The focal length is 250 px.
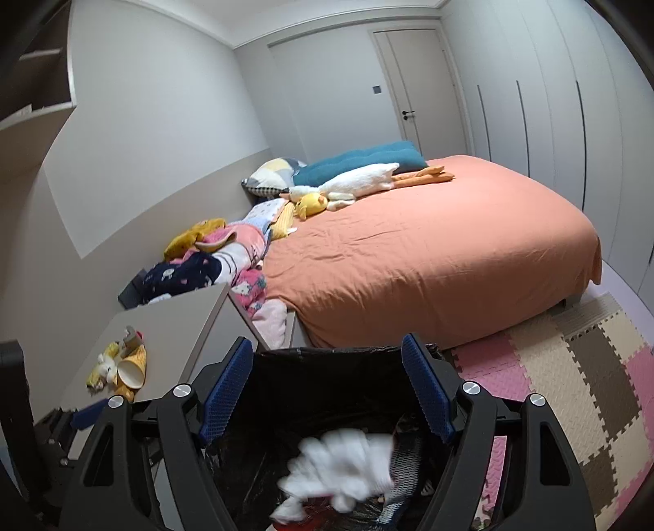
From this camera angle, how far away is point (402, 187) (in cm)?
147.8

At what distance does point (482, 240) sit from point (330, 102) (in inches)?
96.95

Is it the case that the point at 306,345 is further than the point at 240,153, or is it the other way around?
the point at 240,153

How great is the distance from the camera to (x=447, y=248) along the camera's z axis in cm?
86.2

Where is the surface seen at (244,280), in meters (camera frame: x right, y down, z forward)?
(-0.298, 0.020, 0.875)

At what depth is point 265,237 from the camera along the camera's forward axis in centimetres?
129.3

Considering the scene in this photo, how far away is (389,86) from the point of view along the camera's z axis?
2.23m

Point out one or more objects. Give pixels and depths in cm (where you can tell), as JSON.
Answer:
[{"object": "white glove", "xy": [343, 458], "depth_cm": 34.6}, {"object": "bin", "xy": [327, 368], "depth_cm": 37.3}, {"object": "foam puzzle mat", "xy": [572, 384]}]

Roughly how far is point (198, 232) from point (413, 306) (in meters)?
0.85

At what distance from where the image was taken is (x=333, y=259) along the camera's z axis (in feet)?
3.39

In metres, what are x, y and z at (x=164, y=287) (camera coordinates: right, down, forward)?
(-0.491, 0.038, 0.645)

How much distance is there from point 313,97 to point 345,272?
2471 mm

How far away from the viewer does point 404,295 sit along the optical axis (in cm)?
84.0

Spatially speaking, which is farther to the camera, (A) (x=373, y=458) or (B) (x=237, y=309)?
(B) (x=237, y=309)

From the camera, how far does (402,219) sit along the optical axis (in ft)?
3.75

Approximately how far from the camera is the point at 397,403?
40.4 centimetres

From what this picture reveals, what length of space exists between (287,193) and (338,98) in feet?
5.15

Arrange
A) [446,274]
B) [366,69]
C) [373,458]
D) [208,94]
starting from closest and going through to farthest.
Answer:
[373,458]
[446,274]
[208,94]
[366,69]
